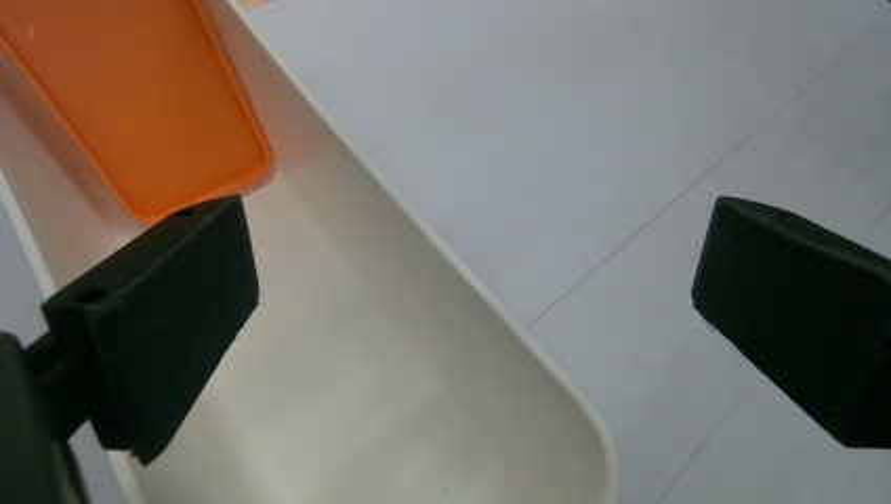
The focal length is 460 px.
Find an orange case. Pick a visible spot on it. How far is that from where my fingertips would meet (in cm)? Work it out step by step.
Where the fingertips would meet: pixel (465, 232), depth ≈ 10.8 cm
Orange case: pixel (122, 61), depth ≈ 20.0 cm
Forward = object depth - fingertip depth = 20.0 - 10.8 = 9.2 cm
Right of the fingertips ≈ -14.7 cm
Down from the fingertips ≈ -8.0 cm
Straight-line distance = sqrt(forward^2 + right^2 + down^2) = sqrt(9.2^2 + (-14.7)^2 + (-8.0)^2) = 19.1 cm
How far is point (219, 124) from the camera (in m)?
0.230
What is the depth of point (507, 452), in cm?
18.3
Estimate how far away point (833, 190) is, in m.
0.302
